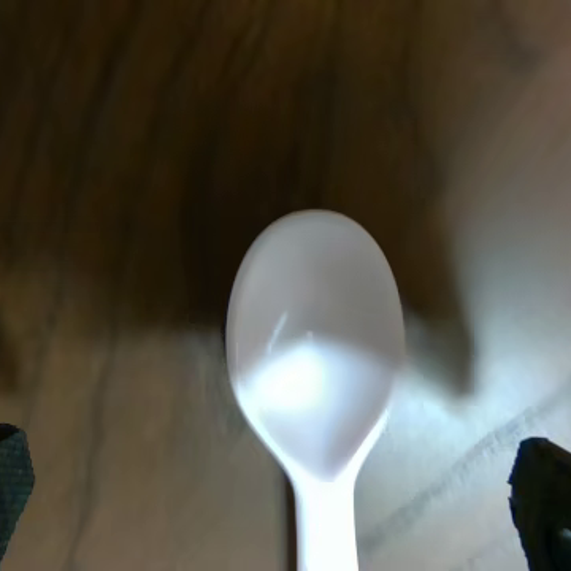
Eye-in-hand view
To be level with the white handle, the gripper must still advance 0.8 cm.
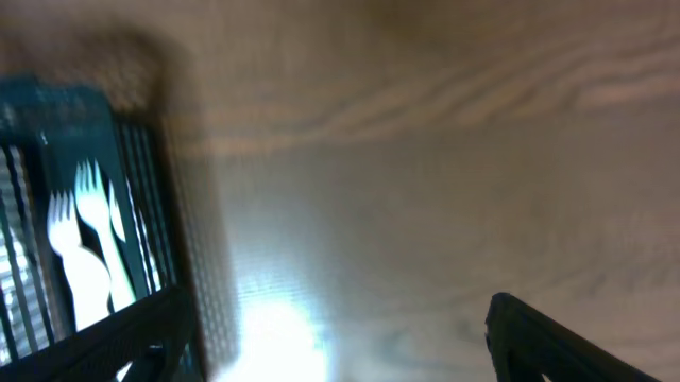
To be level with the white fork near (90, 194), the gripper must still advance 19.0 cm.
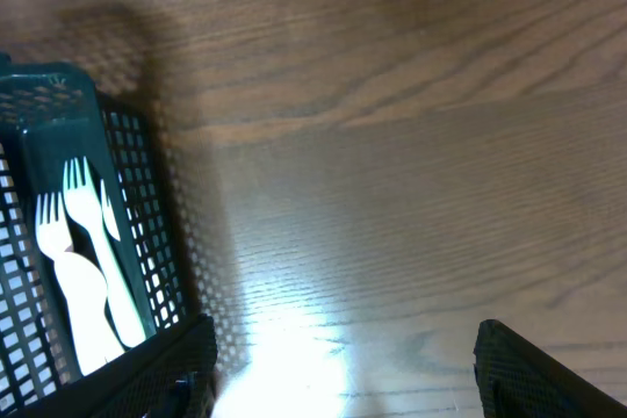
To be level with the white fork near (81, 199), the gripper must still advance 19.1 cm.
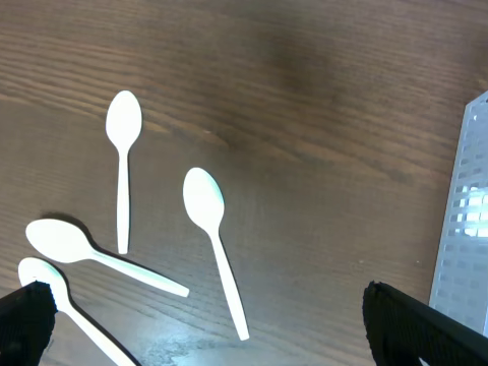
To be level with the white handle near (228, 281), the gripper must still advance 17.1 cm.
